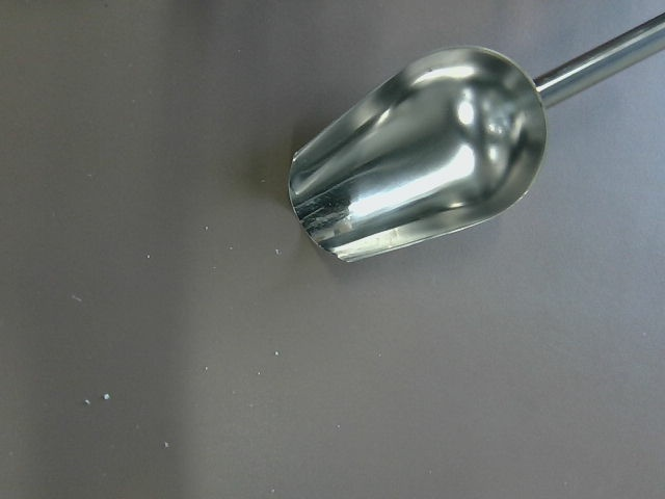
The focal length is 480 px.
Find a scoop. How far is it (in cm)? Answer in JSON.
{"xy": [427, 151], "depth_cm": 27.4}
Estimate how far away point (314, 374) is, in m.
0.298
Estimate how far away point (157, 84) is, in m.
0.278
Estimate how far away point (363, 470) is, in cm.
30.5
